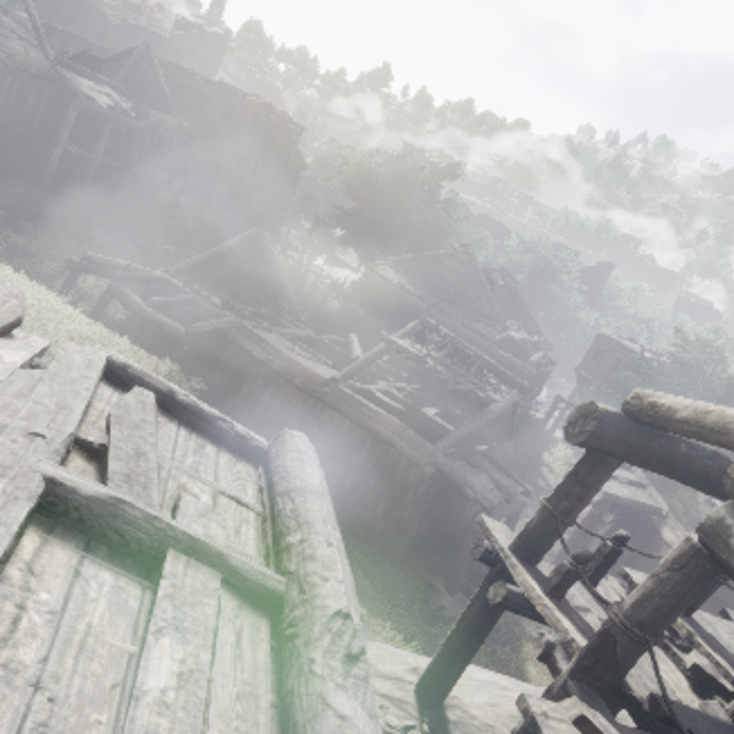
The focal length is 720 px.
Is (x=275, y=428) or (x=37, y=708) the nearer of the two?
(x=37, y=708)

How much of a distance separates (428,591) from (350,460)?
16.1 feet

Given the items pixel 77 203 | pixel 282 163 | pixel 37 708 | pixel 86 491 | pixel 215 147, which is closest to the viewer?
pixel 37 708

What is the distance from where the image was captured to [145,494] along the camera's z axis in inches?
195

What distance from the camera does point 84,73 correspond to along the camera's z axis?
121 ft

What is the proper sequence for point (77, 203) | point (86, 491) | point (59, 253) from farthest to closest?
1. point (77, 203)
2. point (59, 253)
3. point (86, 491)

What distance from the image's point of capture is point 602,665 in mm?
7246

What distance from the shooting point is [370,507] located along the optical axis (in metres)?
24.0

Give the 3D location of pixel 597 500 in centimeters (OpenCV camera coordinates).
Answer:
(856, 501, 2798)

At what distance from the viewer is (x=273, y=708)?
13.6 ft

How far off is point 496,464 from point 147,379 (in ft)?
71.2

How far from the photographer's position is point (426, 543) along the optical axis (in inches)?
1011

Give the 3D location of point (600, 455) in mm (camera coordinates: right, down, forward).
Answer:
(2774, 1062, 8966)

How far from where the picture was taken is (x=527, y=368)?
40.1 metres

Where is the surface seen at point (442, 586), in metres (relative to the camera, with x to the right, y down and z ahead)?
(2.22, 6.69, 22.45)

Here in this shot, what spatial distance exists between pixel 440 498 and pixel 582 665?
709 inches

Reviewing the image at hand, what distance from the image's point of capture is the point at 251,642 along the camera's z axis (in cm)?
436

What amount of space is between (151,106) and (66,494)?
4318 cm

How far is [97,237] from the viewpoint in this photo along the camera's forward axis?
36.6 metres

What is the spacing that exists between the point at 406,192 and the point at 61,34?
146 feet

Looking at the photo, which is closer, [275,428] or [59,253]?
[275,428]

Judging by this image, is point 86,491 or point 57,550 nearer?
point 57,550

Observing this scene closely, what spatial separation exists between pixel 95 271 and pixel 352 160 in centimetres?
2905
